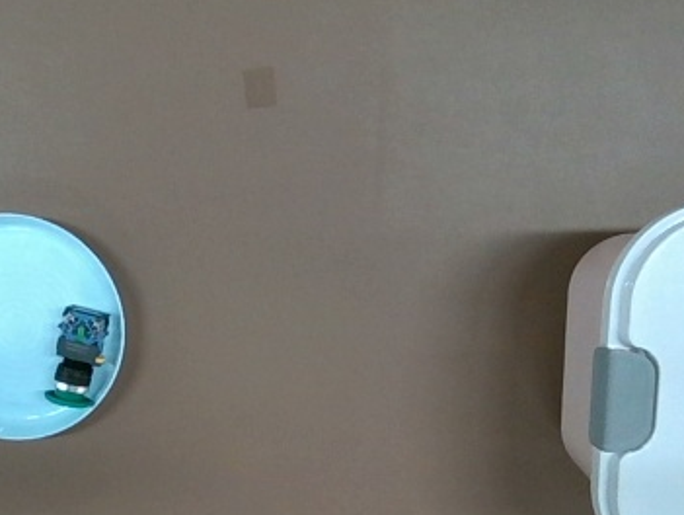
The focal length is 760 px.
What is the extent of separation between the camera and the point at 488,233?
62.0 centimetres

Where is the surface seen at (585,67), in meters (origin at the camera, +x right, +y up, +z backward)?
(0.181, 0.142, -0.620)

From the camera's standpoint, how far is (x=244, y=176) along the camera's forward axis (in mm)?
600

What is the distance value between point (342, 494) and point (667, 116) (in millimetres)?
389

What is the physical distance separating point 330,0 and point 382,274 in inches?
8.32

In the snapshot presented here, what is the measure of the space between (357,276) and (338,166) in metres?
0.09

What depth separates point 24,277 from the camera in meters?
0.58

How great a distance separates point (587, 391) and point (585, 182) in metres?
0.19

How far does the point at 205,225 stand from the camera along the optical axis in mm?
598

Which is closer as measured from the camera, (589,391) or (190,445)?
(589,391)

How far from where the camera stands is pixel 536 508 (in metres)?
0.64

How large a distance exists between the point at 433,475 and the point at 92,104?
1.333ft

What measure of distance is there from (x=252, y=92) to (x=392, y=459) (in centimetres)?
31.5

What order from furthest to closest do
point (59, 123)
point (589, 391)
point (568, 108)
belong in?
point (568, 108)
point (59, 123)
point (589, 391)

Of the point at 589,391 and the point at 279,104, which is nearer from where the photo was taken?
the point at 589,391

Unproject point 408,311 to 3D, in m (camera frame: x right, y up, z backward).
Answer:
(0.052, -0.044, -0.618)

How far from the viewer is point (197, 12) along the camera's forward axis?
1.934 feet

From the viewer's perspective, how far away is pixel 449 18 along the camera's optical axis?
0.61 m

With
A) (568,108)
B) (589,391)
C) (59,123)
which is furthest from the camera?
(568,108)

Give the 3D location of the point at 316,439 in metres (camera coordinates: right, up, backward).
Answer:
(-0.021, -0.151, -0.616)

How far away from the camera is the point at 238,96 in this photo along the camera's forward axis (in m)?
0.60

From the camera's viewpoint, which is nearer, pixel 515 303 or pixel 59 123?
pixel 59 123

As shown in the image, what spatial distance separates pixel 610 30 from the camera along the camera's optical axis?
621mm
